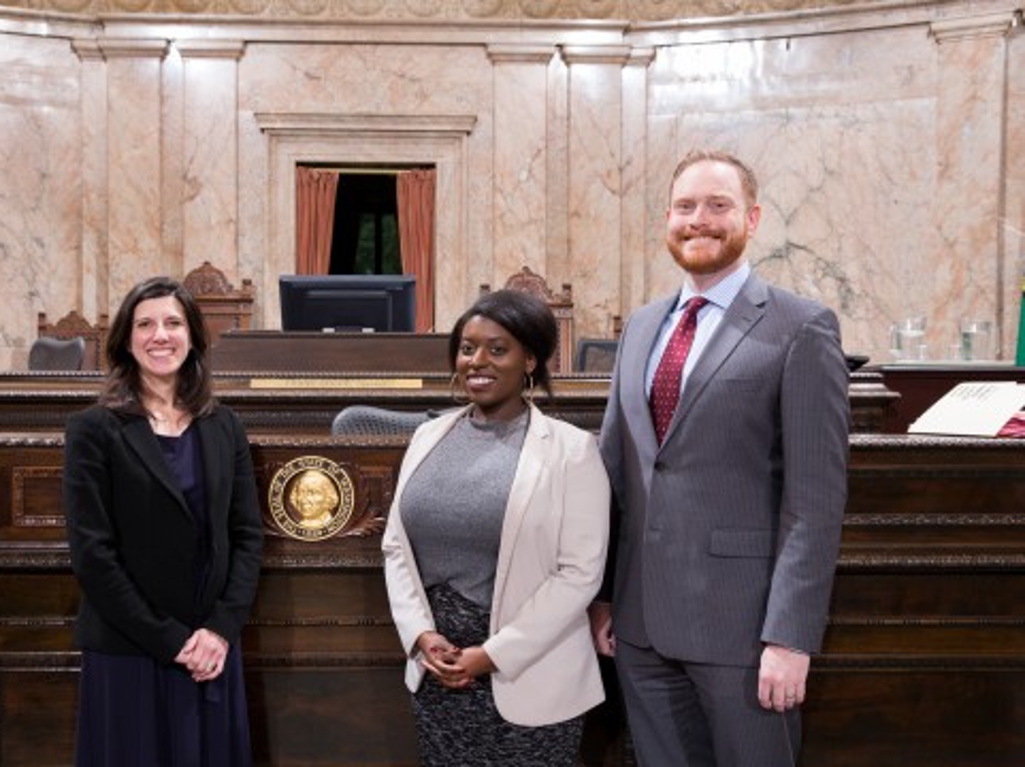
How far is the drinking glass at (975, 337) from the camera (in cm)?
958.6
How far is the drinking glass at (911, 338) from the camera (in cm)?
971.9
